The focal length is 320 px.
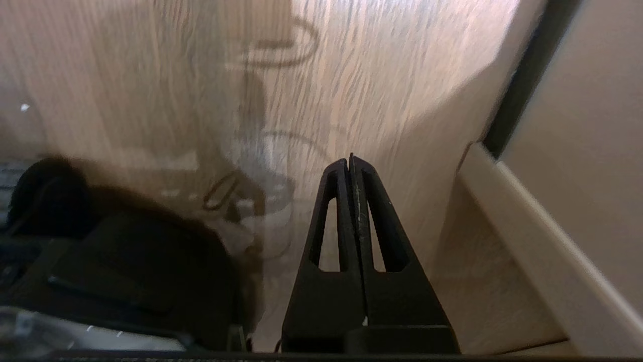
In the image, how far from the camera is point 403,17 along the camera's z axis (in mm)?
389

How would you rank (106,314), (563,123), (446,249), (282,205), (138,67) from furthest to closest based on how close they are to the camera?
(446,249) > (282,205) > (138,67) > (563,123) > (106,314)

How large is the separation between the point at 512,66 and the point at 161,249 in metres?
0.544

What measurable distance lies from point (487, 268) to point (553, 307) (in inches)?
16.59

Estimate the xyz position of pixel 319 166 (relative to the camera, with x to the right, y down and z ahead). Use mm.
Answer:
(-2, -20, 508)

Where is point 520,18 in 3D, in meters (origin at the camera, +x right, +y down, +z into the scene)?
(0.252, -0.202, 0.404)

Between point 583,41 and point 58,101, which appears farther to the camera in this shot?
point 58,101

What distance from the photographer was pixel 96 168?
0.472 metres

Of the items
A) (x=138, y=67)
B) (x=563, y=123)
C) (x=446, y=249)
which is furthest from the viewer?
(x=446, y=249)

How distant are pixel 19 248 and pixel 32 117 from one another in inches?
7.71

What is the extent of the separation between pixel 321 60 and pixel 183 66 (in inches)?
6.65

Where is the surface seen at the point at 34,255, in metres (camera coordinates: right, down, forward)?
(-0.280, 0.075, 0.316)

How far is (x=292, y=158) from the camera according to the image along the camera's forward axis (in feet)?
1.619

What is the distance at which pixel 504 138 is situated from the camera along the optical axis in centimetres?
44.7

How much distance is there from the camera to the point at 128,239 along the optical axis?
0.415m

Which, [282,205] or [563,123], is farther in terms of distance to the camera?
[282,205]

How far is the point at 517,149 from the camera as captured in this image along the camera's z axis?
0.418 meters

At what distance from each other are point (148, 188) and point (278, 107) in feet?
0.796

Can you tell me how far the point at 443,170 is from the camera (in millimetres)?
542

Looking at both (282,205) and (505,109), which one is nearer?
(505,109)

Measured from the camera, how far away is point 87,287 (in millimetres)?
308

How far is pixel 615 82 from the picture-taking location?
294 mm

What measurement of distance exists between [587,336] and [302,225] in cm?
40.6
